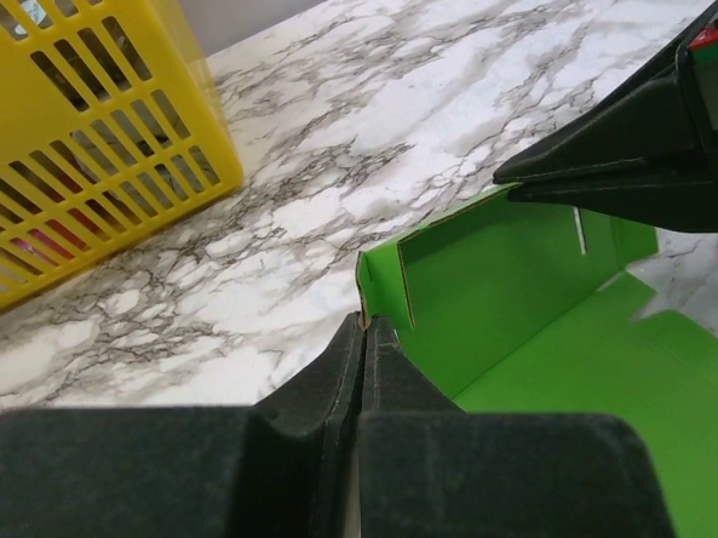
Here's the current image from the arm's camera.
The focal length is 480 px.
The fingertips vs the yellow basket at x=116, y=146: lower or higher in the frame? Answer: Lower.
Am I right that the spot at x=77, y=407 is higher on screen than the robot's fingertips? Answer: No.
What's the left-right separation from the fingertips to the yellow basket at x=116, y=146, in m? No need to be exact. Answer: 0.19 m left.
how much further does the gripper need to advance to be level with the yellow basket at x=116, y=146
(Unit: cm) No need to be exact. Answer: Roughly 20 cm.
